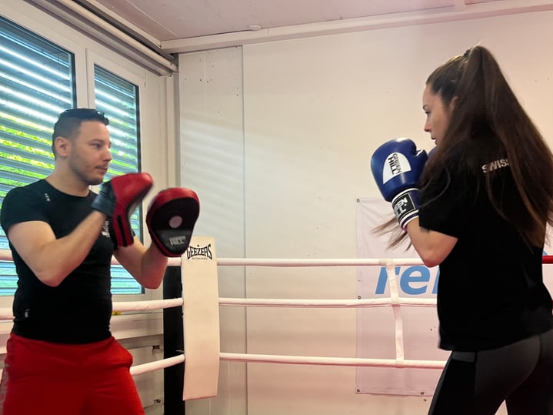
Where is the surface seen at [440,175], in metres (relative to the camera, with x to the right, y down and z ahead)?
(0.32, -0.06, 1.10)

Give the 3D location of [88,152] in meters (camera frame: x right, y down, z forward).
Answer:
(-0.48, -0.14, 1.42)

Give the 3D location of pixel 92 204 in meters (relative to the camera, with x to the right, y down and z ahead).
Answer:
(-0.42, -0.01, 1.28)

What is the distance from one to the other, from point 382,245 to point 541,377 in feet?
6.82

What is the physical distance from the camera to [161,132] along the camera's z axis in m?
3.65

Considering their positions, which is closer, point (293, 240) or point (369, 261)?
point (369, 261)

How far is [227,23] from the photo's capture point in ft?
10.7

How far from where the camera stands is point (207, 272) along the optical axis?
2.82 m

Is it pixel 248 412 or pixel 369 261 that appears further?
pixel 248 412

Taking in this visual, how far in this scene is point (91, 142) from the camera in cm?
143

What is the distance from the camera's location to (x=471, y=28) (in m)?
3.11

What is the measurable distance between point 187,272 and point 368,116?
138 cm

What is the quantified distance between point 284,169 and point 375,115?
0.62m

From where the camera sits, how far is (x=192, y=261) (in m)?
2.80

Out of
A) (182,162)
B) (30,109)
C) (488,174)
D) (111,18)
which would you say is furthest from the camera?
(182,162)

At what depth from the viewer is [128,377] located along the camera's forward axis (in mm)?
1391

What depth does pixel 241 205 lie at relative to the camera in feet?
11.2

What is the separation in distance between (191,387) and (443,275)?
1.92 m

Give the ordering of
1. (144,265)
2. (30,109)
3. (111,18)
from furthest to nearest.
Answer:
(111,18), (30,109), (144,265)

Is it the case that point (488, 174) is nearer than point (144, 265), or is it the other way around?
point (488, 174)

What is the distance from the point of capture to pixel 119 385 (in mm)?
1339

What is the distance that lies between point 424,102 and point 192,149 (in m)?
2.47

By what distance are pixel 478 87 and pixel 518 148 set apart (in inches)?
5.8
